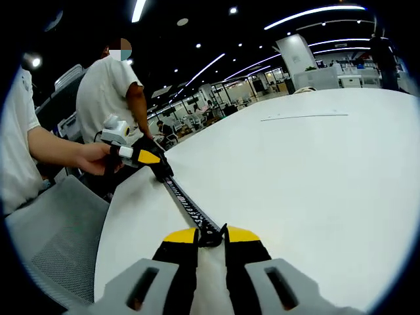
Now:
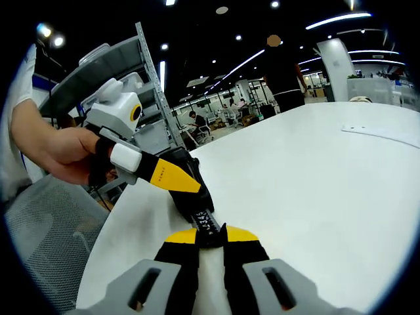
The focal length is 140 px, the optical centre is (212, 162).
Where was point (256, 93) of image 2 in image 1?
[220, 95]
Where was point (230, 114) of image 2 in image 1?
[195, 119]
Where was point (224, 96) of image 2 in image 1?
[188, 102]
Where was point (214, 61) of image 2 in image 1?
[176, 70]
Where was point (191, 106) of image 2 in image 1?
[157, 116]
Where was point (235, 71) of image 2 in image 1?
[197, 77]
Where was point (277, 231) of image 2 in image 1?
[199, 172]
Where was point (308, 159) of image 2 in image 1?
[226, 143]
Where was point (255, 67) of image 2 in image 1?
[217, 71]
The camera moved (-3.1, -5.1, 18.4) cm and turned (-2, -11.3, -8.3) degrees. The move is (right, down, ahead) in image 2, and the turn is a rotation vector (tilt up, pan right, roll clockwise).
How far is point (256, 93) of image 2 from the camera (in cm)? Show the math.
Match in image 1: (220, 95)
Lens distortion: too large to triangulate
Estimated depth ≈ 466.6 cm
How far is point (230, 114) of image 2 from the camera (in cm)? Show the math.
Match in image 1: (195, 119)
Lens distortion: small
Without the rotation = (195, 119) rotated by (2, 11.3, 8.3) degrees = (229, 114)
Shift in x = 229 - 230 = -1 px, too small to triangulate
Estimated depth ≈ 478.2 cm
